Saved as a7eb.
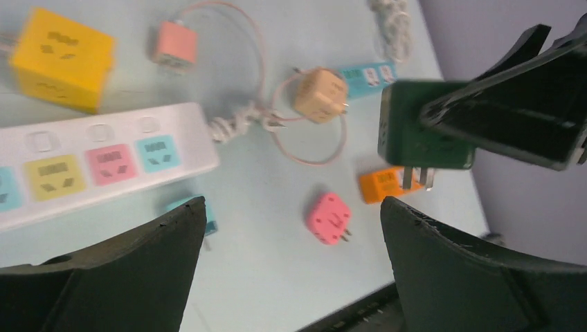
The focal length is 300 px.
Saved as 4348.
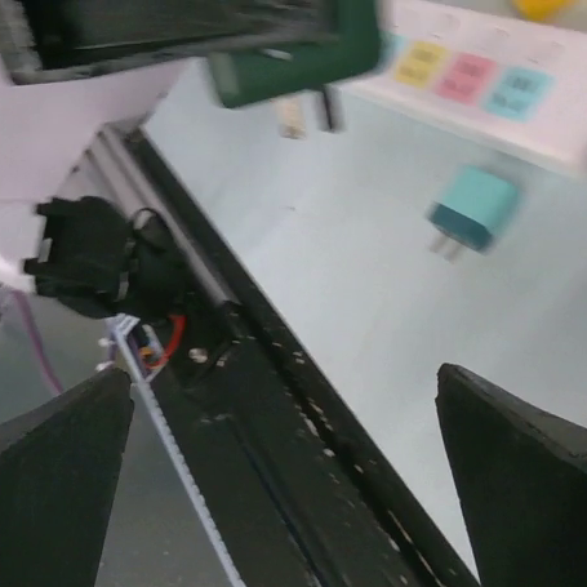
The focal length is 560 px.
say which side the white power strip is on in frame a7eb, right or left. left
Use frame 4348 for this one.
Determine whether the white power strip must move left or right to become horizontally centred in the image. left
